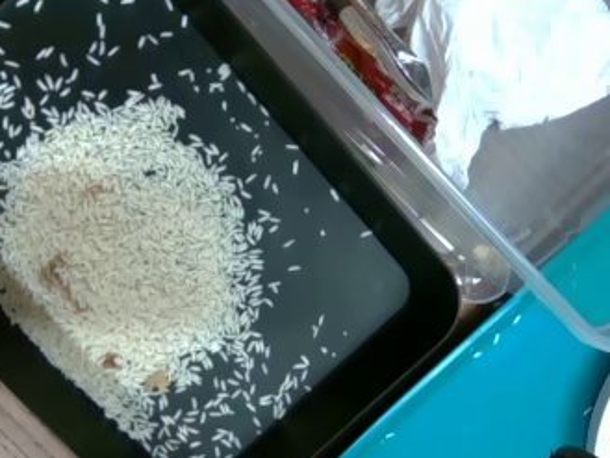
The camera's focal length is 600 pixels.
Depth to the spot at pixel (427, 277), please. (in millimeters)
325 millimeters
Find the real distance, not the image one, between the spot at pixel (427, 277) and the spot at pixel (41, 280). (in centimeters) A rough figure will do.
20 centimeters
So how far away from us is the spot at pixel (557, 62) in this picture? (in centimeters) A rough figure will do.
32 centimeters
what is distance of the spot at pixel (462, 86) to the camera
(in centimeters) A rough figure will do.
29 centimeters
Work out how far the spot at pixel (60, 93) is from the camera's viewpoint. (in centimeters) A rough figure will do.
29 centimeters
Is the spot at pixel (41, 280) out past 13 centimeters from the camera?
Yes
